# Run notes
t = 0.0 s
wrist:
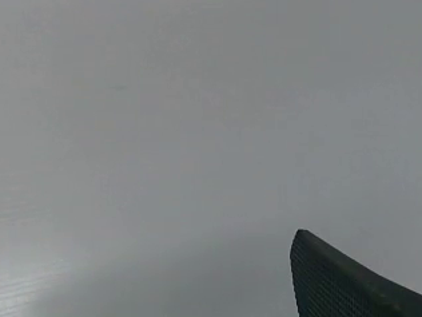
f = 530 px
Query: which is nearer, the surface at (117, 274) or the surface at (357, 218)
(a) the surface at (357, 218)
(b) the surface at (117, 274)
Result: (b) the surface at (117, 274)
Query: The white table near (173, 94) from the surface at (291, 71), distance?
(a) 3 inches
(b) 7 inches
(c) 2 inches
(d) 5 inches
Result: (d) 5 inches
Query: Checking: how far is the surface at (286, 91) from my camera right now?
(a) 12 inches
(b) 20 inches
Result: (b) 20 inches
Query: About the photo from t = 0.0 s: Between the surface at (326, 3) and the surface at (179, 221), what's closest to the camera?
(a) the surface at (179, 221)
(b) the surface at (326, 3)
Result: (a) the surface at (179, 221)
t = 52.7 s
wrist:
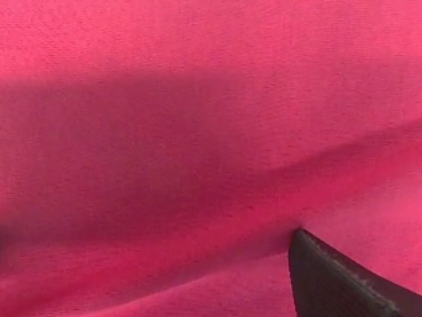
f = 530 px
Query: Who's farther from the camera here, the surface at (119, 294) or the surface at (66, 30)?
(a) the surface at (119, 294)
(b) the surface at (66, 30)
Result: (a) the surface at (119, 294)
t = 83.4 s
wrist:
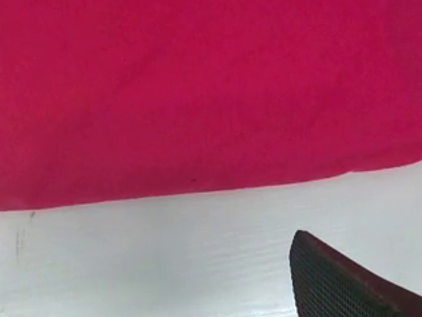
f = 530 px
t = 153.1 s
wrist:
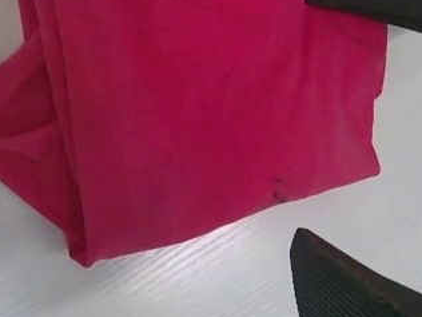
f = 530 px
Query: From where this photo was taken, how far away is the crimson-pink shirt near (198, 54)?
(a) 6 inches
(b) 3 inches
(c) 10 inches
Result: (c) 10 inches
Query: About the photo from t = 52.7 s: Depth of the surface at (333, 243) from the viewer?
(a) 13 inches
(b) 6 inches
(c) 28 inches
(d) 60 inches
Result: (b) 6 inches
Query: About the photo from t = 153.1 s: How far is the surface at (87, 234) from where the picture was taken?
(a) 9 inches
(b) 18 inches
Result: (a) 9 inches
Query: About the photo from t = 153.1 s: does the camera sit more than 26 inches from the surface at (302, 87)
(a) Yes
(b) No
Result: (b) No
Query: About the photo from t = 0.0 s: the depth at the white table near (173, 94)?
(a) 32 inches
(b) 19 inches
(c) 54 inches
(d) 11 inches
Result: (b) 19 inches
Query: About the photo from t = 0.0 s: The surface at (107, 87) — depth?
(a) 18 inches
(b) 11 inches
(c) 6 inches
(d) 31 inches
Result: (a) 18 inches
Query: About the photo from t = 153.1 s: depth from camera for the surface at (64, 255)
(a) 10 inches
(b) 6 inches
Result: (a) 10 inches
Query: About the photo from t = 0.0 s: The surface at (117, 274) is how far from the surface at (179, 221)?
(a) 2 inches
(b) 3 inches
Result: (b) 3 inches
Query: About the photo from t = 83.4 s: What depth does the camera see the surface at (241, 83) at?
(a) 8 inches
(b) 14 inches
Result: (b) 14 inches
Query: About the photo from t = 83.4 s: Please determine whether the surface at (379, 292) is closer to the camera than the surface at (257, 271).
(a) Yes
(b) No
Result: (a) Yes
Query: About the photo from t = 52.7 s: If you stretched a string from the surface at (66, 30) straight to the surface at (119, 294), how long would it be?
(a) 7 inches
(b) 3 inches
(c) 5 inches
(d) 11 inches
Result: (b) 3 inches
